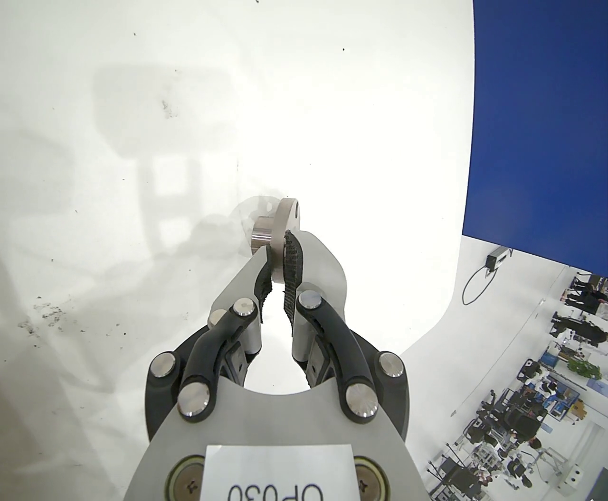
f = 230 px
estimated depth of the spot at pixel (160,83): 11.3 centimeters.
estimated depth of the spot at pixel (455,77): 20.1 centimeters.
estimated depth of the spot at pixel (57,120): 10.0 centimeters.
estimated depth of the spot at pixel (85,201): 11.6 centimeters.
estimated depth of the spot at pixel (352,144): 17.3 centimeters.
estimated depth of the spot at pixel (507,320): 257.3 centimeters.
